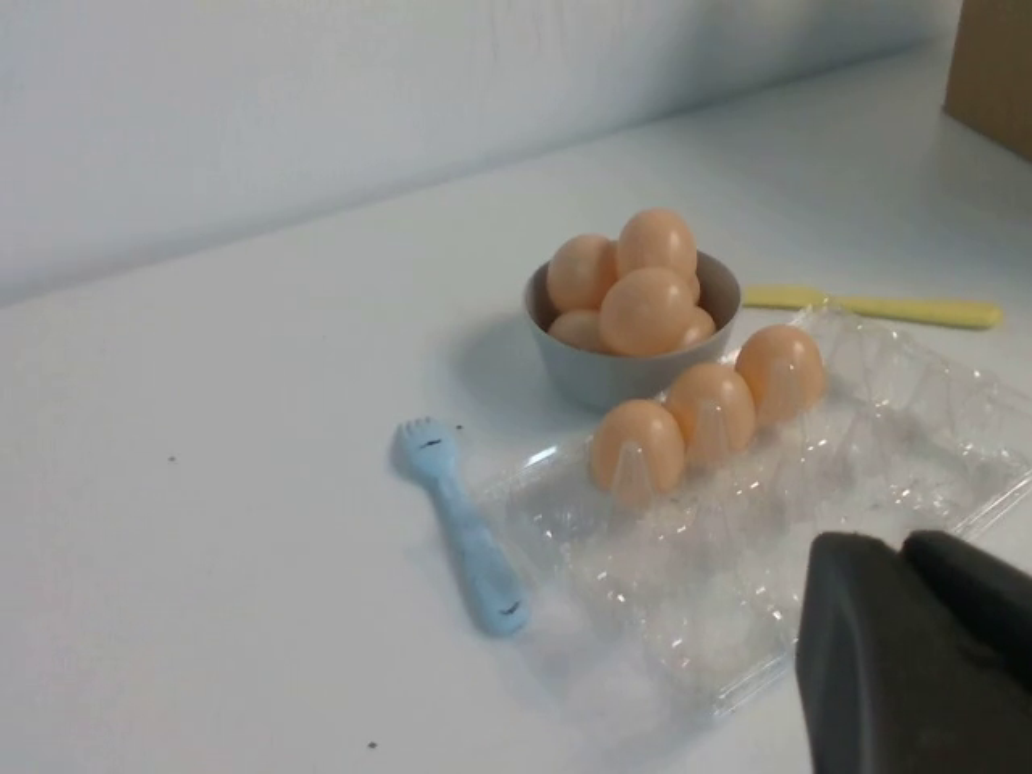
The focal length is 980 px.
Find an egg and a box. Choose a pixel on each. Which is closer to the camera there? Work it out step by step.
Egg: at (647, 310), depth: about 49.4 cm
Box: at (990, 73), depth: about 73.9 cm
Comparison: 49.4 < 73.9
Answer: egg
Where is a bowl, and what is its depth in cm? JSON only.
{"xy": [597, 379], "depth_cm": 51.7}
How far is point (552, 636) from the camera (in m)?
0.425
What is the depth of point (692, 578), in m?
0.434
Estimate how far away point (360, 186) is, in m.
0.761
